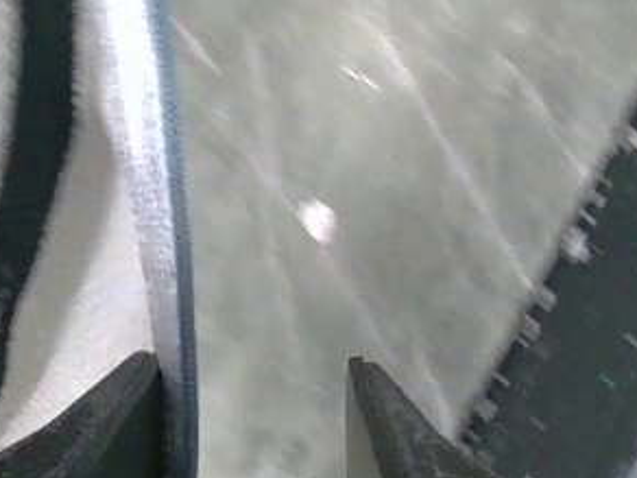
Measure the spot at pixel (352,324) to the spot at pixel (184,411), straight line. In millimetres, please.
Somewhere around 135mm.
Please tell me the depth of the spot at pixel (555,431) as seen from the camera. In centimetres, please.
I'd say 29.6cm.
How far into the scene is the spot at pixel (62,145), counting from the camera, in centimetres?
Maybe 21.8cm.
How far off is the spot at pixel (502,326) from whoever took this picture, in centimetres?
It's 29.2cm away.
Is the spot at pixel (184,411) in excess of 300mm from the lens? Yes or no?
No
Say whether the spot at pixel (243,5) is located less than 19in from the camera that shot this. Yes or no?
Yes
